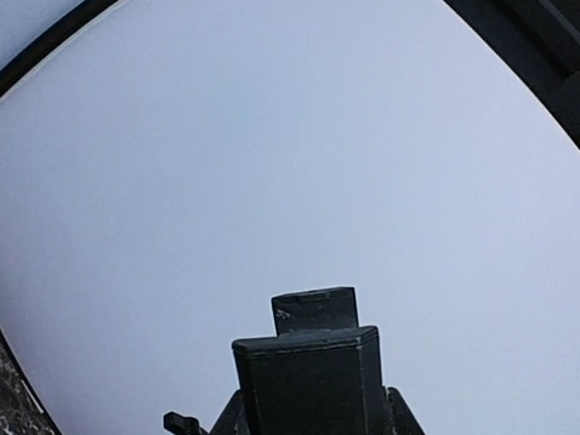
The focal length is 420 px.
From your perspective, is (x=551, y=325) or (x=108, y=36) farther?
(x=108, y=36)

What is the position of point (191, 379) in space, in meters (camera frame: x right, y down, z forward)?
(-0.142, 0.231, 0.550)

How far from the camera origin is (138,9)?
659 mm

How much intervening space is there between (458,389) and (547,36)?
111.18 inches

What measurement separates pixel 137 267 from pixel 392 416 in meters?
0.560

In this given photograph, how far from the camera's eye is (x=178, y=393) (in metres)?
0.547

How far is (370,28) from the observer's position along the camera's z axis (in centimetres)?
62.6

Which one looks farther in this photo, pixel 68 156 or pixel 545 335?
pixel 68 156

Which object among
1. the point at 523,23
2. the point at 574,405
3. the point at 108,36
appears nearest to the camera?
the point at 574,405

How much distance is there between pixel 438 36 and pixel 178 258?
544 millimetres

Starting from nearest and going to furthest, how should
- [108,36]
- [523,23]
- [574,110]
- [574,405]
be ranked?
[574,405]
[108,36]
[574,110]
[523,23]

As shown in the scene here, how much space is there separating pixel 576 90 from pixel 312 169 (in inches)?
85.39

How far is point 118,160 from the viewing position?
61.0 centimetres

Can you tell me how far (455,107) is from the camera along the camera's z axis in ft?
1.950

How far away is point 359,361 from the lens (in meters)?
0.068

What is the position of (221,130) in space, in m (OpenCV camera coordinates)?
(-0.104, -0.130, 0.610)

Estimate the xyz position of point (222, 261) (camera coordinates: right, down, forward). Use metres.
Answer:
(-0.095, 0.061, 0.577)

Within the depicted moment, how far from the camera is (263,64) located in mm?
624

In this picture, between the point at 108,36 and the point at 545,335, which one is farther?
the point at 108,36

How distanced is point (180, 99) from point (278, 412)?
618mm

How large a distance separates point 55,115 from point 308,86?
44.0cm

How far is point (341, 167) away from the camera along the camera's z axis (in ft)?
1.937

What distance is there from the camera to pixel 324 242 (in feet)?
1.886
